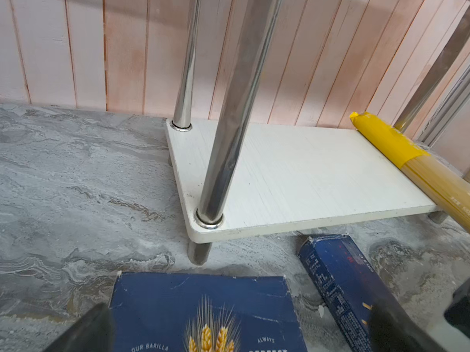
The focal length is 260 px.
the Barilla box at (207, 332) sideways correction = Left 2.3 centimeters
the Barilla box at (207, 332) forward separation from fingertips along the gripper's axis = 4.8 centimeters
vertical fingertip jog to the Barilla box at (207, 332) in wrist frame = Down 8.8 centimeters
